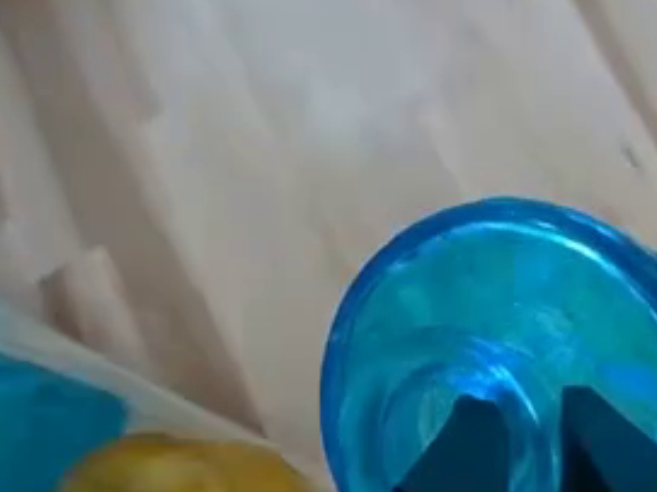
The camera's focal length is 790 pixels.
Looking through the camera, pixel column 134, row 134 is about 44.0 cm away.
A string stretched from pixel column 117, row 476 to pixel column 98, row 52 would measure 27.9 cm.
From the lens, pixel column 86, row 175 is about 44.5 cm away.
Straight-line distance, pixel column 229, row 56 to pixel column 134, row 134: 6.5 cm.
